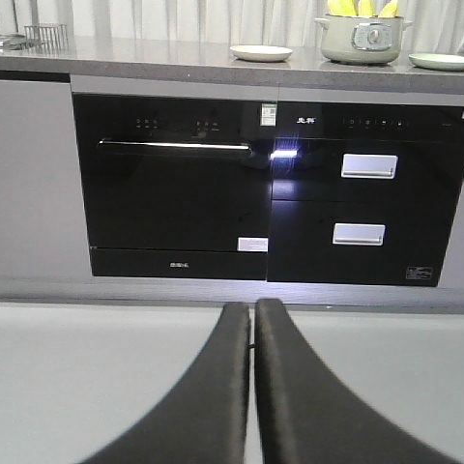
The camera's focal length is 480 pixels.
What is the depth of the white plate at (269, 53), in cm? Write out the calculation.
Actual size: about 17.2 cm
Edge pixels: (233, 53), (291, 53)
Size in pixels = 291 - 233 = 58 px
Distance = focal length * actual size / size in pixels = 480 * 17.2 / 58 = 142.3 cm
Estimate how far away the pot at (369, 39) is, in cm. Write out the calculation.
Actual size: about 22.7 cm
Edge pixels: (322, 37), (400, 41)
Size in pixels = sqrt((400 - 322)^2 + (41 - 37)^2) = 78 px
Distance = focal length * actual size / size in pixels = 480 * 22.7 / 78 = 139.7 cm
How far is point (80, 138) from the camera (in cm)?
139.2
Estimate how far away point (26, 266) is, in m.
1.57
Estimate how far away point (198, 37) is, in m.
1.88
